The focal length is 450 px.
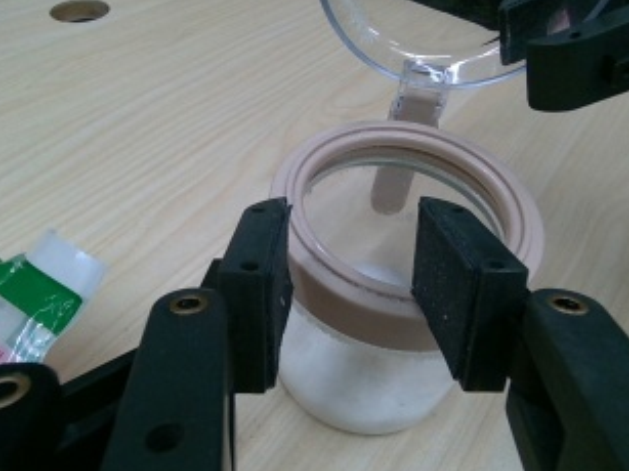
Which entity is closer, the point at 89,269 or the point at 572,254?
the point at 89,269

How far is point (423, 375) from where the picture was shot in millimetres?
143

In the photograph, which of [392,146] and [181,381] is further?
[392,146]

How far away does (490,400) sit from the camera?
0.610ft

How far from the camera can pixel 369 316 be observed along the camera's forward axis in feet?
0.36

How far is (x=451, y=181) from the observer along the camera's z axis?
158 millimetres

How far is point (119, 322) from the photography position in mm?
201

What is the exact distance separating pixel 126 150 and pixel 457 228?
0.796 feet

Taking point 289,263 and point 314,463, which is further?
point 314,463

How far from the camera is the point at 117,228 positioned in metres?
0.24

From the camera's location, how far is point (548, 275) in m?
0.23

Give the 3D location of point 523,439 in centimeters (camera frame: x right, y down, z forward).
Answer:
(3.3, 3.3, 7.0)

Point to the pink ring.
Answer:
[515,209]

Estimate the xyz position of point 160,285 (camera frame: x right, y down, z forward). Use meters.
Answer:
(-0.074, 0.024, 0.215)

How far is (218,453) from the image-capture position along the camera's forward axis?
0.154ft

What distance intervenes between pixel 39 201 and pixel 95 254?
5.4 centimetres

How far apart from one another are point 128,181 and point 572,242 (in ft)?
0.85

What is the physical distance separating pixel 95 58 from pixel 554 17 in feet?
1.08
